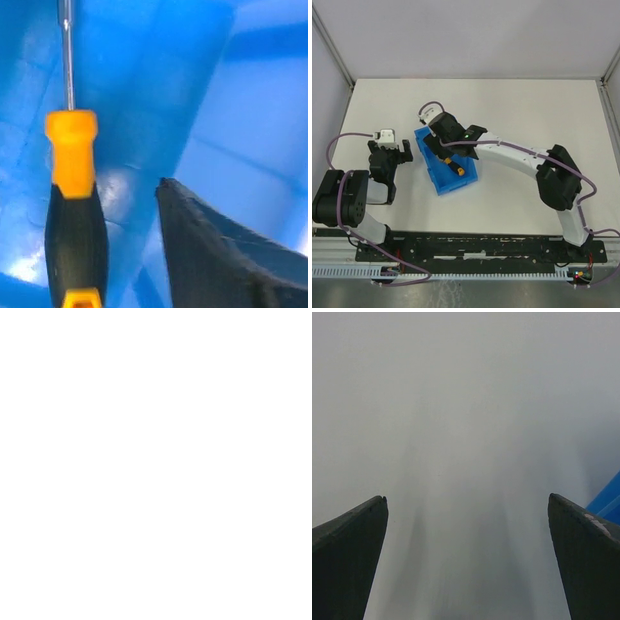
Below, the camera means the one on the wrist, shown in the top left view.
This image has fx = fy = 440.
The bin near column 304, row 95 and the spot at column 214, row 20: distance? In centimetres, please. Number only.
9.2
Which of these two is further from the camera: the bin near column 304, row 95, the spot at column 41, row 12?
spot at column 41, row 12
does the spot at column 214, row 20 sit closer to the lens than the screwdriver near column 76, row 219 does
no
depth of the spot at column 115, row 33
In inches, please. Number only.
9.4
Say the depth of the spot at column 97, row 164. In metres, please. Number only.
0.249
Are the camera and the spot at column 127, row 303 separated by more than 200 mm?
yes
